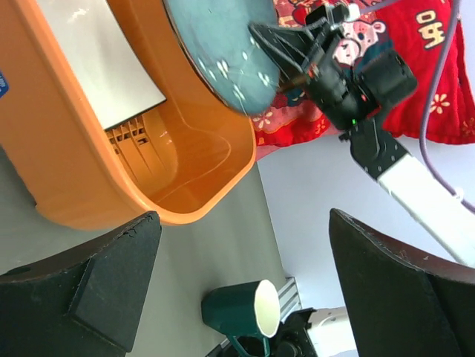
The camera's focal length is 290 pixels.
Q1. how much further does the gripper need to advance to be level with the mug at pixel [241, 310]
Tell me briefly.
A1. Approx. 4.8 centimeters.

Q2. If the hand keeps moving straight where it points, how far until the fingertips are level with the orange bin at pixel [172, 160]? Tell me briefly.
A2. Roughly 25.0 centimeters ahead of the tips.

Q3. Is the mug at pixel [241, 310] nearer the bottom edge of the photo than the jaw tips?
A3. Yes.

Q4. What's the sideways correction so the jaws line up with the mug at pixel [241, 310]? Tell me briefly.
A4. 0.1 centimeters to the left, approximately.

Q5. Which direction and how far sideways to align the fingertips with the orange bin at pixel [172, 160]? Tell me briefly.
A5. 11.7 centimeters to the left, roughly.

